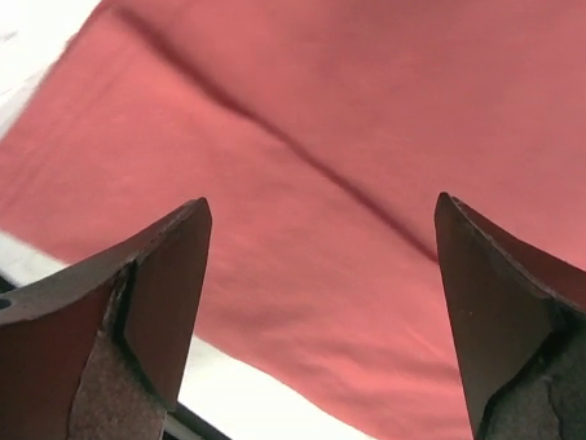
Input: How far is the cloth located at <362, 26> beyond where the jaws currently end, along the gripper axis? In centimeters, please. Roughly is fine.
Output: 10 cm more.
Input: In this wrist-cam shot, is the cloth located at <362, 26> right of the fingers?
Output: yes
